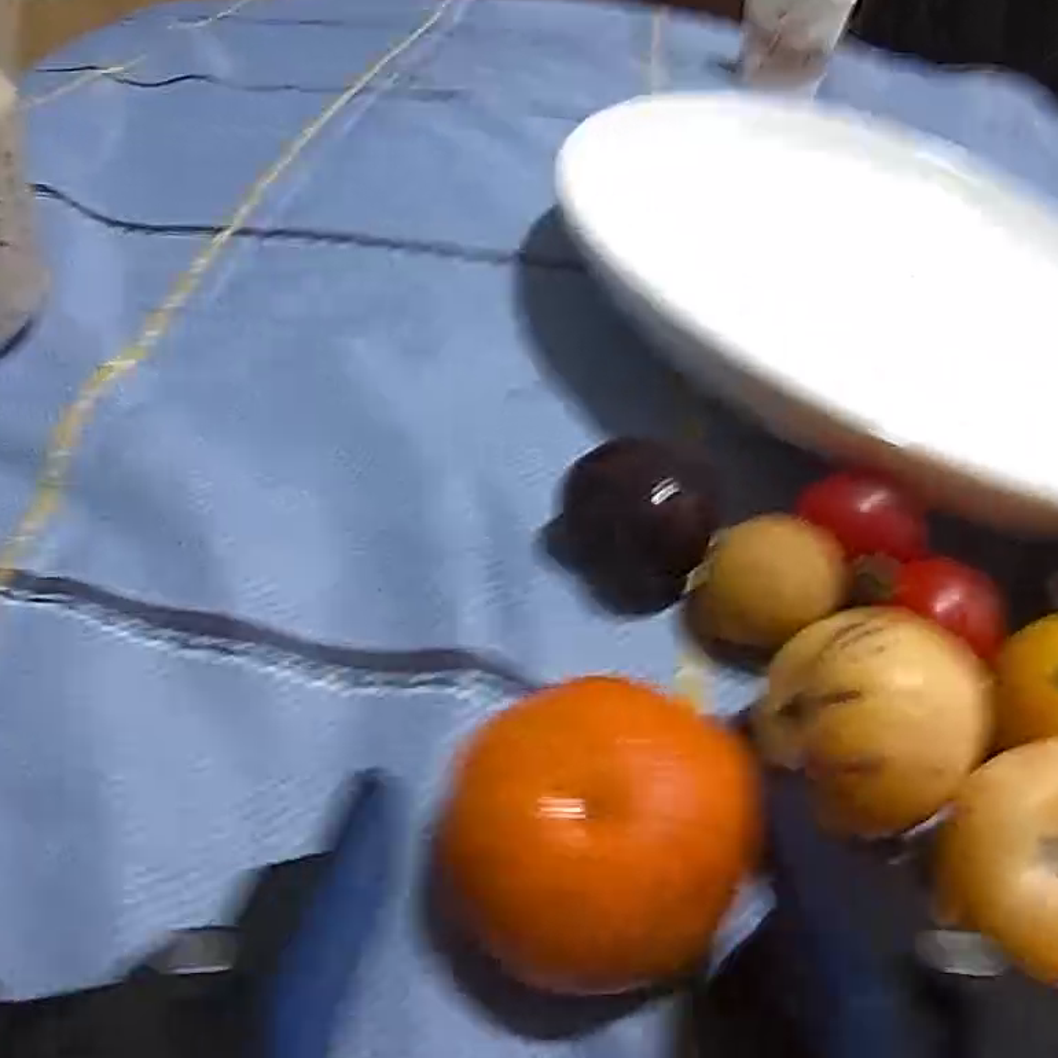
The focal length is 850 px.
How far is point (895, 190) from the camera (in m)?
0.329
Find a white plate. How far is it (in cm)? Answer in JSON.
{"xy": [895, 307], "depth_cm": 27.4}
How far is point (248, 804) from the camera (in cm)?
13.6
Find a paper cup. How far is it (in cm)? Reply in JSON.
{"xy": [794, 2], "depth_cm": 41.1}
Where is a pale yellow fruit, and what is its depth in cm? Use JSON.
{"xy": [772, 573], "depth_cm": 16.3}
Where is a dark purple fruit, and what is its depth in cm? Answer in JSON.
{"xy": [635, 524], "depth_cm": 16.8}
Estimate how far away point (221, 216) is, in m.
0.267
